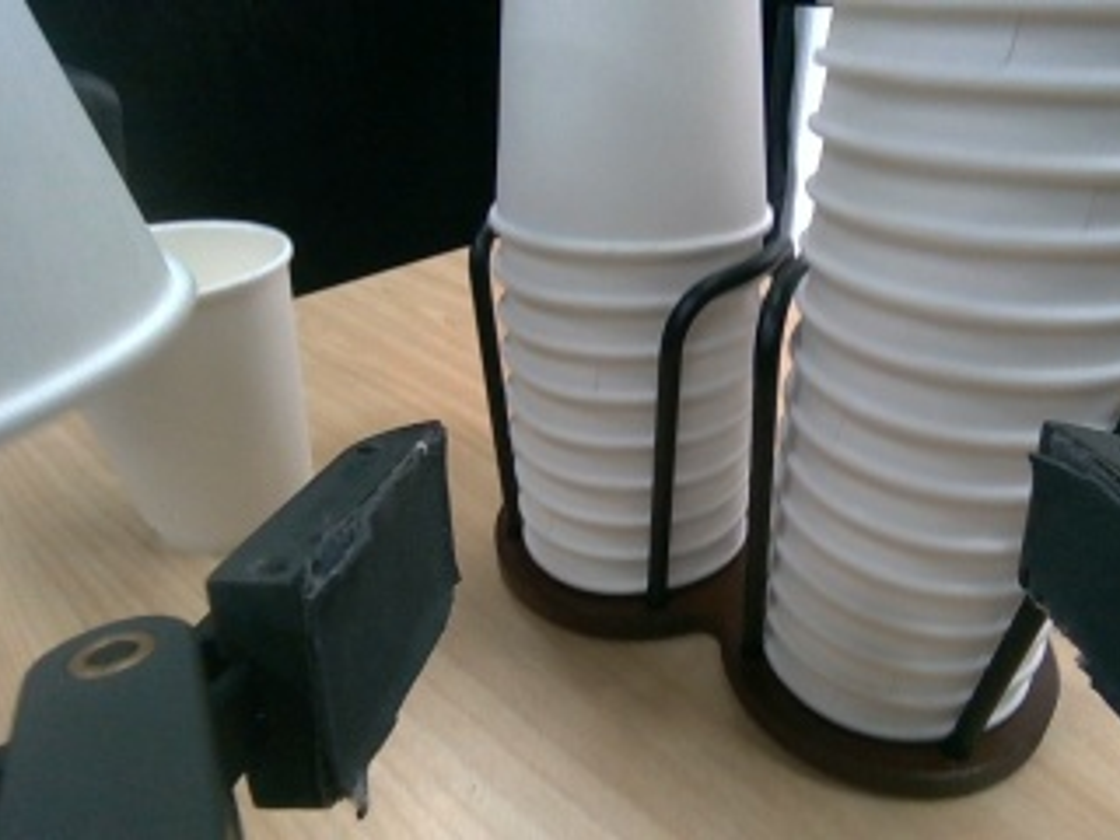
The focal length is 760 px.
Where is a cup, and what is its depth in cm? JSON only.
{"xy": [194, 418], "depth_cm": 26.4}
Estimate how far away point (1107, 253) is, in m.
0.142
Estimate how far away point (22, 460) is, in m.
0.350
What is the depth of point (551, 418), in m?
0.236
